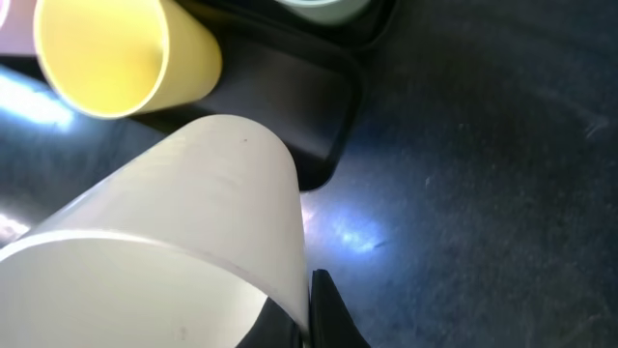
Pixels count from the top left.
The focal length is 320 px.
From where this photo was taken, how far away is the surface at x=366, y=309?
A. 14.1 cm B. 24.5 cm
B.
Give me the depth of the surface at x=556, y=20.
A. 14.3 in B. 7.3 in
B.
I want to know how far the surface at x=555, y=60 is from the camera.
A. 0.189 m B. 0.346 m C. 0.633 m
A.
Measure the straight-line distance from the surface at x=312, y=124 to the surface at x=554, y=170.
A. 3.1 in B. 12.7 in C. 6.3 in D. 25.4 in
C.
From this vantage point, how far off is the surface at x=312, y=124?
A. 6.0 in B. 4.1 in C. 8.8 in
C.
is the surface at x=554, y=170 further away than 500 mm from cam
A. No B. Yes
A.
